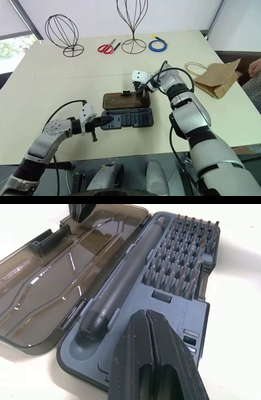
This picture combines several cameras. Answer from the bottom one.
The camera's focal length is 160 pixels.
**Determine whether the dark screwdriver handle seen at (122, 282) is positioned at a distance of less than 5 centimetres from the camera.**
Nope

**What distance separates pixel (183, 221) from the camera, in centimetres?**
18.0 centimetres

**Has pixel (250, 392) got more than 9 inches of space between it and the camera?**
Nope

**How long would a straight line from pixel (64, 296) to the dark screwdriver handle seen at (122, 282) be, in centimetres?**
5.0 centimetres

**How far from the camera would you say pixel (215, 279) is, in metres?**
0.154 metres

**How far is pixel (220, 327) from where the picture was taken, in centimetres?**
12.4 centimetres

